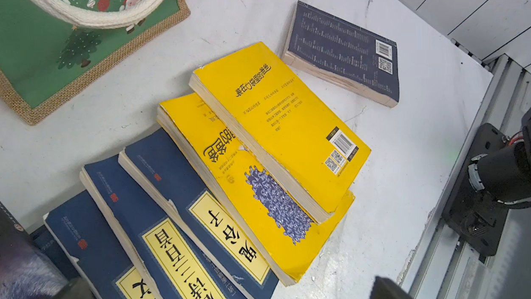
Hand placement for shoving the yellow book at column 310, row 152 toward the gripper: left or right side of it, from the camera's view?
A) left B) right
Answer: B
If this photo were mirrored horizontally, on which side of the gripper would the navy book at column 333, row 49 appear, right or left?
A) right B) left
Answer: B
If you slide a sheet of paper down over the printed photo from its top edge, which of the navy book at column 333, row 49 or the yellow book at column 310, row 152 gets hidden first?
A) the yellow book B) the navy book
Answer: B
